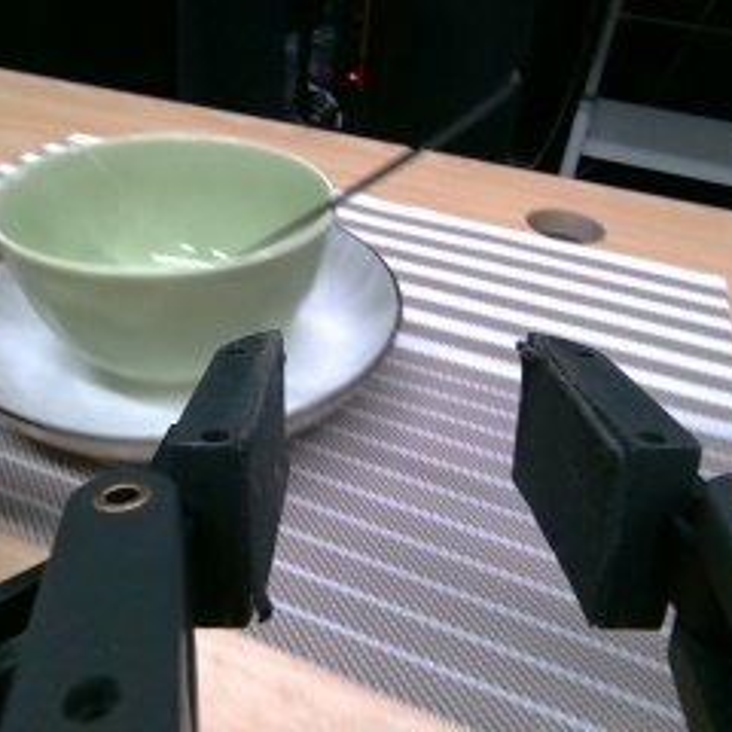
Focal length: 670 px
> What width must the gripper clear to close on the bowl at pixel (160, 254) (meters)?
0.10 m.
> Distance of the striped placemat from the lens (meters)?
0.20 m.
